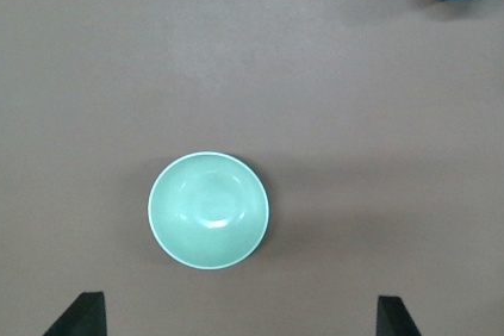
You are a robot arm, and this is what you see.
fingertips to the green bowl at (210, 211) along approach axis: 395 millimetres.
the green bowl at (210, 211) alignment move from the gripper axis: 66 millimetres to the left; 76 millimetres down.
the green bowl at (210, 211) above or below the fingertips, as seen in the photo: Above.
